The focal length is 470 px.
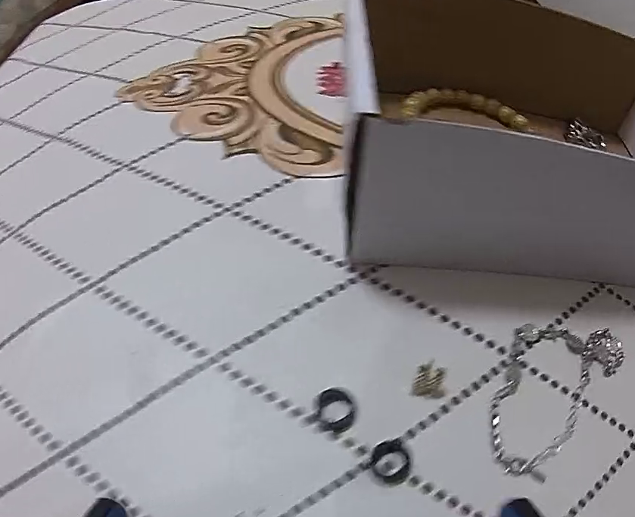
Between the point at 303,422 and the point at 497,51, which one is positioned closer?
the point at 303,422

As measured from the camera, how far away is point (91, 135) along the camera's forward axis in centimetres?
22.8

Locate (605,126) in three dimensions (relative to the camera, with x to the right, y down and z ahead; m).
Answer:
(0.174, -0.092, 0.240)

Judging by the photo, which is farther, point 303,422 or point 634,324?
point 634,324

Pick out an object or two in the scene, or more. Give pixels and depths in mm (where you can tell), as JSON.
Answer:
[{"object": "gold ornament", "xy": [262, 79], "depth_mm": 252}, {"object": "white quilted cover", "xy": [79, 307], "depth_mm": 165}, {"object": "silver chain bracelet", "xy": [549, 399]}, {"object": "wooden bead bracelet", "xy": [460, 99]}, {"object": "white cardboard box", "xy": [534, 208], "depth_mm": 142}, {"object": "small gold charm", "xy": [430, 377], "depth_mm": 149}]

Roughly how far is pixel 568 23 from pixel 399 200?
0.512ft

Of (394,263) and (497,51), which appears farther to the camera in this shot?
(497,51)

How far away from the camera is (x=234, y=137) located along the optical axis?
8.70 inches

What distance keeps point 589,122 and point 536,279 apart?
0.136 meters

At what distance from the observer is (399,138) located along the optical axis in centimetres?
12.2

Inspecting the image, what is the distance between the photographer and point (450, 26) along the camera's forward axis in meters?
0.206

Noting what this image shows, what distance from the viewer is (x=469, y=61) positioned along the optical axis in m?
0.221

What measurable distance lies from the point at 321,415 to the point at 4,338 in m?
0.133

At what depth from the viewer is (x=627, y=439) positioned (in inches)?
5.42

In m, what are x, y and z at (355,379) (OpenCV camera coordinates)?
(0.013, 0.040, 0.151)

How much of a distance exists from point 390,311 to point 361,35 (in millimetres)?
100

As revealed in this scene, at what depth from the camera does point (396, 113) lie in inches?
9.01

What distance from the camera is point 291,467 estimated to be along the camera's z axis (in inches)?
5.23
